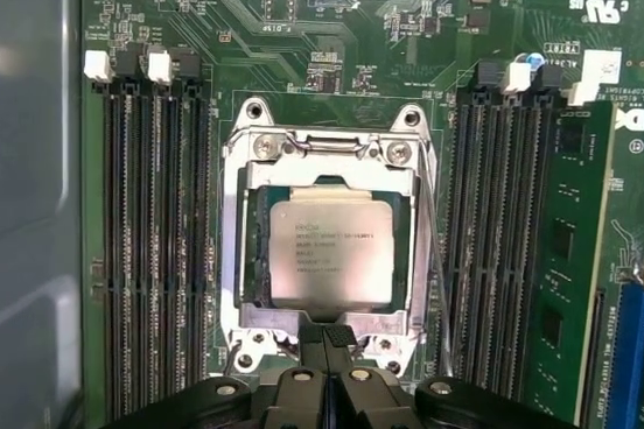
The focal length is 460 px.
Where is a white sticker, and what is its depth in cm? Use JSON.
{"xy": [602, 64], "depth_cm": 16.3}
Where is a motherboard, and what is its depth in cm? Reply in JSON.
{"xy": [376, 103], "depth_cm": 16.6}
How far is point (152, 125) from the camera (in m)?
0.164
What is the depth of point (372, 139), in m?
0.161
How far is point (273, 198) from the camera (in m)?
0.164
